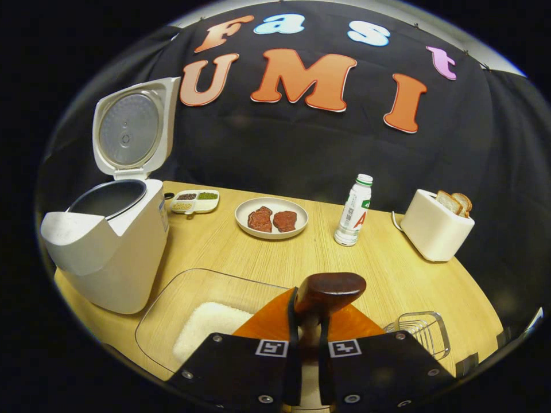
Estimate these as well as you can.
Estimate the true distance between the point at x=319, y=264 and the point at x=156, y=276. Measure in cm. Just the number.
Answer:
35.4
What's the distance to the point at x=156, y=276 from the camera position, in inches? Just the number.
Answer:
11.5
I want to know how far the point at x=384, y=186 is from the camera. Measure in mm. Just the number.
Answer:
663
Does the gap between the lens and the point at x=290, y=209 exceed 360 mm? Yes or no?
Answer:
Yes.
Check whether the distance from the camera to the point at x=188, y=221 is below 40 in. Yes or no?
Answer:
Yes.
